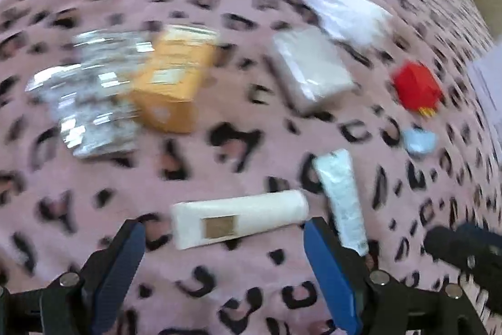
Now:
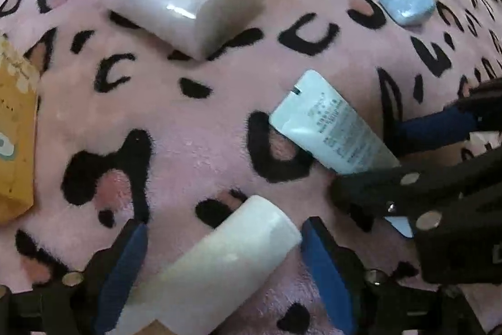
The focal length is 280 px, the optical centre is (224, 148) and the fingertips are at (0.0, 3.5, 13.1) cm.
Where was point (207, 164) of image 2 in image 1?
[280, 163]
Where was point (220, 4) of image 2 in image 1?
[322, 98]
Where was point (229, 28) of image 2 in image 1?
[319, 107]
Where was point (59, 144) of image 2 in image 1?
[216, 112]
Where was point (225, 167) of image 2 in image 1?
[286, 169]
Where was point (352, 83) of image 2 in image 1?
[363, 166]
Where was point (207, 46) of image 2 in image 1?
[306, 111]
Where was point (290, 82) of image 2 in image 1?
[332, 149]
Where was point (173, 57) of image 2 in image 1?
[287, 106]
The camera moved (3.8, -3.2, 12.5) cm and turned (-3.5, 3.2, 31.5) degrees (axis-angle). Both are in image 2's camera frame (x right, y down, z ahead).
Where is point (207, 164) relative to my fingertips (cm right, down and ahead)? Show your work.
Match in image 1: (280, 163)
Lens distortion: small
Without the rotation = (280, 163) rotated by (3.5, -3.2, -31.5) degrees = (260, 120)
Shift in x = 260 - 207 = 53 px
Pixels from centre = 260 - 224 = 36 px
Depth = (focal length * move right - pixels from centre * move ahead) / shift = (280 * 3.8 - 36 * 12.5) / 53 = (1064 - 450) / 53 = 614 / 53 = 11.6 cm
Right of the camera = (x - centre x) * depth / focal length = (207 - 224) * 11.6 / 280 = -0.7 cm
Down from the camera = (y - centre y) * depth / focal length = (164 - 148) * 11.6 / 280 = 0.7 cm
Offset = (right, down, depth) - fingertips = (-0.7, 0.7, 11.6) - (0.0, 3.5, 13.1) = (-0.7, -2.8, -1.5) cm
Between the fingers? no
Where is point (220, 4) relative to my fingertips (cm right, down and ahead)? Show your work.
Match in image 1: (322, 98)
Lens distortion: too large to triangulate
Depth ≈ 11.4 cm
Right of the camera ≈ -0.2 cm
Down from the camera ≈ -6.5 cm
Offset = (right, down, depth) - fingertips = (-0.2, -6.5, 11.4) - (0.0, 3.5, 13.1) = (-0.2, -10.0, -1.7) cm
Between the fingers? no
